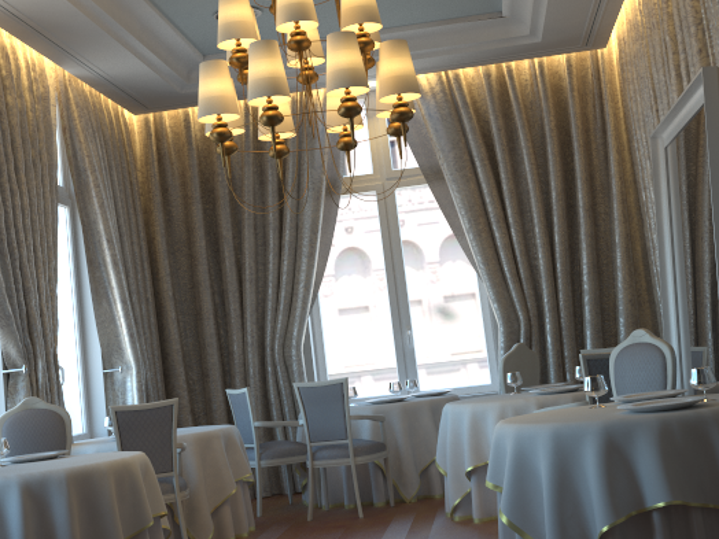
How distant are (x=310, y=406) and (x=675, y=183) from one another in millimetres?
3472

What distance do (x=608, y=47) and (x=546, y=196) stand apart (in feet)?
5.42

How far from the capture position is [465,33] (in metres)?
11.6

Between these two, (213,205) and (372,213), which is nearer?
(213,205)

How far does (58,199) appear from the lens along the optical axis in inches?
402

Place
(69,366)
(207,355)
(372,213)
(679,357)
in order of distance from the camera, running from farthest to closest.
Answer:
(372,213) > (207,355) > (69,366) > (679,357)

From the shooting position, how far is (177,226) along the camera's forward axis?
42.2 ft

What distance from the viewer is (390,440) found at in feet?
35.1

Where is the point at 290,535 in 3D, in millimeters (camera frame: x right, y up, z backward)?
(-524, -1981, -9285)

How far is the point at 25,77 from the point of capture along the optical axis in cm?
987

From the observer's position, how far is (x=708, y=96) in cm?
680

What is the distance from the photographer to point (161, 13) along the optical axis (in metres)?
10.1

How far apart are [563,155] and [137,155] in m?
4.49

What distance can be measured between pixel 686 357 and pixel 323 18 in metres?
4.52

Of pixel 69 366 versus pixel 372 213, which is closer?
pixel 69 366

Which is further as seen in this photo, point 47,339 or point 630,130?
point 630,130

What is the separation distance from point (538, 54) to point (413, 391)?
144 inches

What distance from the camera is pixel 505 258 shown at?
1218 centimetres

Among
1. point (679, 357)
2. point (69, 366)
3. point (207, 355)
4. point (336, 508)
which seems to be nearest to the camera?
point (679, 357)

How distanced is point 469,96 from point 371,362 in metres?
7.55

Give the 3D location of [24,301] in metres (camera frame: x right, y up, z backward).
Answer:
(-2.54, -0.24, -9.16)

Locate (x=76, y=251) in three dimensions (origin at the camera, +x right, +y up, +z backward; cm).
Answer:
(-272, 17, -1158)

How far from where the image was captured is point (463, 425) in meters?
9.11
